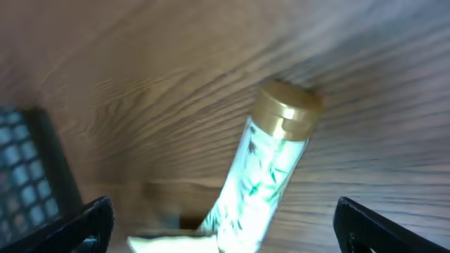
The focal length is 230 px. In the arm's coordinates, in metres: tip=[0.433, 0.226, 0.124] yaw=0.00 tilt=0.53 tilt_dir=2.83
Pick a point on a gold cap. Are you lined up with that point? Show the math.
Gold cap: at (288, 107)
Going straight down, the gripper lands at: (279, 147)
Error right in the image ~ 0.004 m
Error up in the image ~ 0.029 m
Image right, in the arm's axes = (cos(yaw), sin(yaw)) = (cos(0.00), sin(0.00)) = (1.000, 0.000)
Image up, in the arm's axes = (-sin(yaw), cos(yaw)) = (0.000, 1.000)
Move = error right * image right + error up * image up = 0.004 * (1.000, 0.000) + 0.029 * (0.000, 1.000) = (0.004, 0.029) m
Goal = tip + move = (0.433, 0.226) + (0.004, 0.029) = (0.437, 0.255) m
Distance to move = sqrt(0.004**2 + 0.029**2) = 0.029 m
Lined up (within 0.02 m)? 0.029 >= 0.02, so no
